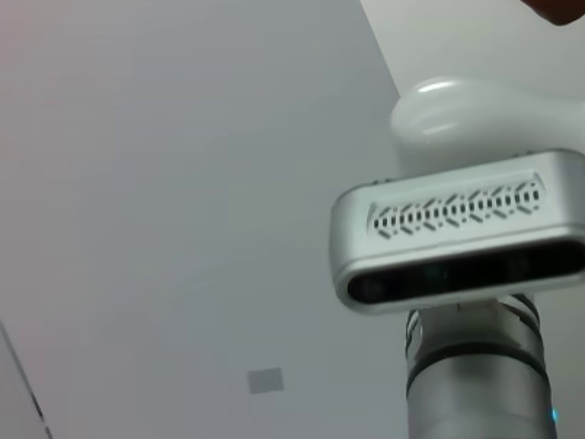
Prompt: dist the spot at pixel (309, 214) to the spot at pixel (127, 66) (cm)?
Response: 19.8 centimetres

Prompt: For this image, determine the depth of the spot at pixel (181, 420). [cm]
Response: 77.9 centimetres

Prompt: Let me know the depth of the spot at pixel (326, 317). [cm]
Response: 76.6 centimetres

Prompt: Distance of the spot at pixel (176, 210) relative to the spot at pixel (181, 420) (cm)?
Response: 18.6 centimetres

Prompt: Of the spot at pixel (411, 66) and the spot at pixel (127, 66), which sits deeper in the scene?
Response: the spot at pixel (411, 66)

Prompt: Give me the depth of the spot at pixel (176, 210). [cm]
Response: 76.4 centimetres

Prompt: What distance is there between the spot at pixel (326, 317) and the spot at pixel (232, 237) (cm)?
Response: 10.7 centimetres

Prompt: Give me the range from the camera to the spot at pixel (309, 214). [cm]
Response: 75.9 centimetres

